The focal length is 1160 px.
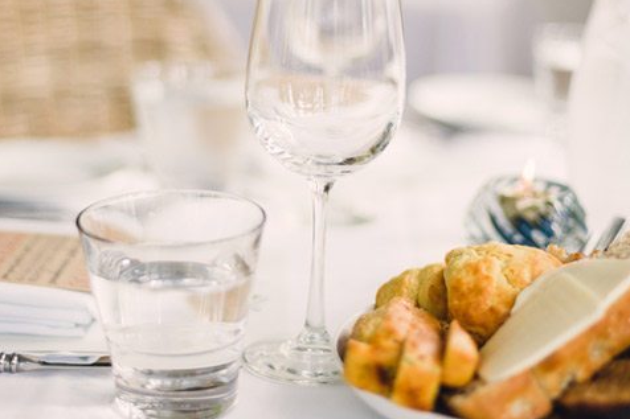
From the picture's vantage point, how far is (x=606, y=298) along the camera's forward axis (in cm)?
60

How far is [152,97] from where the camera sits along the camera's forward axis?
1.09 meters

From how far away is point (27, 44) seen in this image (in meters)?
1.62

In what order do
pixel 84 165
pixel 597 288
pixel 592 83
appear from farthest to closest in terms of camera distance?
pixel 84 165 → pixel 592 83 → pixel 597 288

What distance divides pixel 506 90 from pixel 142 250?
105 centimetres

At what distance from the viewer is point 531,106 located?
152cm

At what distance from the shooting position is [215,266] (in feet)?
2.08

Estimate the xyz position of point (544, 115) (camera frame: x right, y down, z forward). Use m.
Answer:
(0.29, -0.12, 1.45)

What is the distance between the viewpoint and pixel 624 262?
2.03 ft

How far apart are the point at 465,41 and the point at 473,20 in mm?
57

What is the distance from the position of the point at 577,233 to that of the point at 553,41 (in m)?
0.50

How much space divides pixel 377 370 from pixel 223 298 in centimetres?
9

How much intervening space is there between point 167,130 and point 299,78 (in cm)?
38

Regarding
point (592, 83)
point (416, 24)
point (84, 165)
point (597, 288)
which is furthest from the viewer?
point (416, 24)

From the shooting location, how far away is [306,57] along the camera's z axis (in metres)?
0.75

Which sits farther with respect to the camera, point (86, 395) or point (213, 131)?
point (213, 131)

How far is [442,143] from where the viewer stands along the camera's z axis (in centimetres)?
134

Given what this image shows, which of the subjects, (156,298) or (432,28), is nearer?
(156,298)

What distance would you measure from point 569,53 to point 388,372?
83 cm

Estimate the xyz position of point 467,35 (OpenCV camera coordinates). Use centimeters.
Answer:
(35, -40, 266)

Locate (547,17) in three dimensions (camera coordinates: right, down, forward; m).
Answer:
(0.77, -0.64, 3.87)

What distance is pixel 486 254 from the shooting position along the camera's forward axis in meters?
0.69

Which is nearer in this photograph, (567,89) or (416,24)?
(567,89)
